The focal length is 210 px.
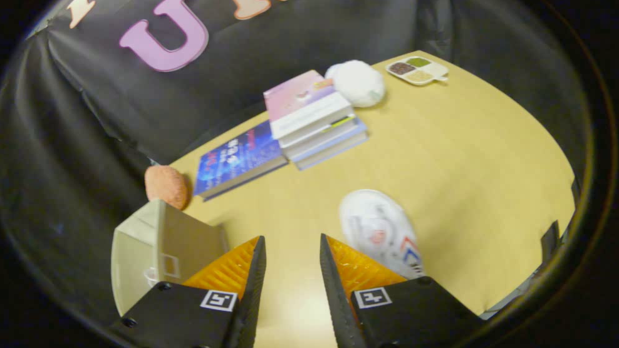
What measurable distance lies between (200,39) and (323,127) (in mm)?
542

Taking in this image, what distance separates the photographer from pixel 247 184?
46.5cm

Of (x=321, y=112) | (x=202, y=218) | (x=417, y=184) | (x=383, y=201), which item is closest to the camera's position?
(x=383, y=201)

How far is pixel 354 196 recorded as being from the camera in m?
0.300

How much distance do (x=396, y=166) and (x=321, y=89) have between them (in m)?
0.253

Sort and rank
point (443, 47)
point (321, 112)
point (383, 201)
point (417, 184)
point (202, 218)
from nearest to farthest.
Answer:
1. point (383, 201)
2. point (417, 184)
3. point (321, 112)
4. point (202, 218)
5. point (443, 47)

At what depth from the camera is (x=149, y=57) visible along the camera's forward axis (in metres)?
0.429

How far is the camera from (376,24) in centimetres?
49.7

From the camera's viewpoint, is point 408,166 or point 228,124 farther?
point 228,124

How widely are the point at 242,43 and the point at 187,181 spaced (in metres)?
0.547

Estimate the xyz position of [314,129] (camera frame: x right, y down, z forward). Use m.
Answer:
(0.011, -0.095, 0.381)

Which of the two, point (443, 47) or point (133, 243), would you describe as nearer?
point (133, 243)

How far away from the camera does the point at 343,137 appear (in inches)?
15.60

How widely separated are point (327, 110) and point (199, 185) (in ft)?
1.234

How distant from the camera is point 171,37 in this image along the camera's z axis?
0.405 metres

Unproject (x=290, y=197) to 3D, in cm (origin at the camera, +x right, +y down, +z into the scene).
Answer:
(-3.6, 5.3, 39.5)

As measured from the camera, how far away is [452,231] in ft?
0.769

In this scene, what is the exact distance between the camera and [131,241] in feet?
1.035

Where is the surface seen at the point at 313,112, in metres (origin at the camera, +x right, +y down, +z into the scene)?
(0.009, -0.134, 0.378)

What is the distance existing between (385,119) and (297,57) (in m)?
0.399

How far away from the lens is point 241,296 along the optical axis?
0.236 feet

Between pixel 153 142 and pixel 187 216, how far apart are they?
24.86 inches
